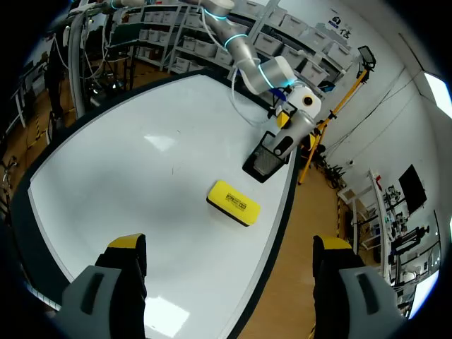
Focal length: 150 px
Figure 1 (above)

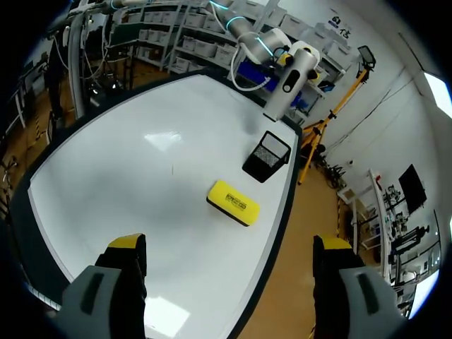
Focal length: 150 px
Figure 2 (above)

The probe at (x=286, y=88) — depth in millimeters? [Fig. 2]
Approximately 262 mm.
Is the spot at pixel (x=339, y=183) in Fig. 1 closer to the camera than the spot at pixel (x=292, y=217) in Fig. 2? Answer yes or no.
No.
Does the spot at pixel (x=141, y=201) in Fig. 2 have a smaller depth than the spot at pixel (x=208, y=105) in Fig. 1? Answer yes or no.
Yes.
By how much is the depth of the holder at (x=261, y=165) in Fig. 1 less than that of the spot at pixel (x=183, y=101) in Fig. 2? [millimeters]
104 mm.
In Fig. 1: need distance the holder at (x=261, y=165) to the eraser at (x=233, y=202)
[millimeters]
Approximately 122 mm.
